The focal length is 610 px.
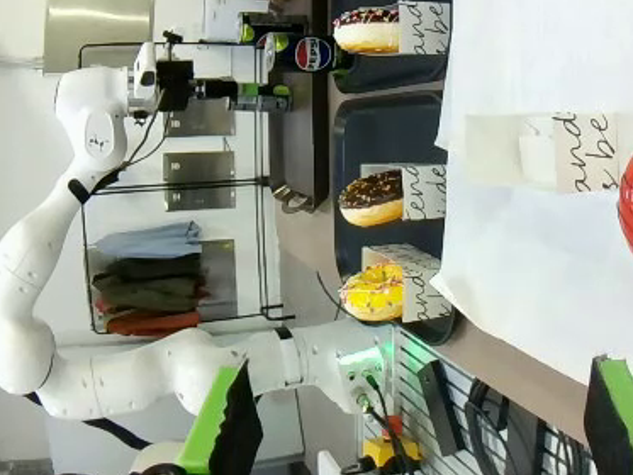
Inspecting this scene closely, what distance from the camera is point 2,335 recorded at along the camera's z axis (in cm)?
89.1

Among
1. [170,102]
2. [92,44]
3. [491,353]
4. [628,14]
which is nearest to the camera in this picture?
[628,14]

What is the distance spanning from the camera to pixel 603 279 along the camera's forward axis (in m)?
0.381

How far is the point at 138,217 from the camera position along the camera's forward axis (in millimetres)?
3731

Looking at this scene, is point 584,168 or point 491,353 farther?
point 491,353

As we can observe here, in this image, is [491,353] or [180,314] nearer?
[491,353]

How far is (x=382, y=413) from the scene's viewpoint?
3.611 feet

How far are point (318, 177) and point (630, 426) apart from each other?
2.840 feet

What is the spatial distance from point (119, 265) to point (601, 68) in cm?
367.8

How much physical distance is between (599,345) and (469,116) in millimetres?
200

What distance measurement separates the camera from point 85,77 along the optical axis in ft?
3.140

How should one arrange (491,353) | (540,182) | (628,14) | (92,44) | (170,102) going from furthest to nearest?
(92,44), (170,102), (491,353), (540,182), (628,14)

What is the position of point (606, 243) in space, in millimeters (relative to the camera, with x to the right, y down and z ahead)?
(192, 6, 377)

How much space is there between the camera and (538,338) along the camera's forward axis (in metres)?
0.435

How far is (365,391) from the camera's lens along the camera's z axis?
1124 mm

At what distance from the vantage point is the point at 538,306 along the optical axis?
437mm

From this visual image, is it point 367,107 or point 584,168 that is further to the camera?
point 367,107

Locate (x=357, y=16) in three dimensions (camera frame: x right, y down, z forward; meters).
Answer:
(0.038, -0.223, 0.591)

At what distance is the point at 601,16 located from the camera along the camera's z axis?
351 millimetres

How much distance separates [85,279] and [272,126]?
9.631 feet

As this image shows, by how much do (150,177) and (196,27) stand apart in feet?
3.198

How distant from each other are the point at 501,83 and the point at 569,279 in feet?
0.518

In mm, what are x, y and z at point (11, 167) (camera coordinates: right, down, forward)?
(-1937, -408, 3538)
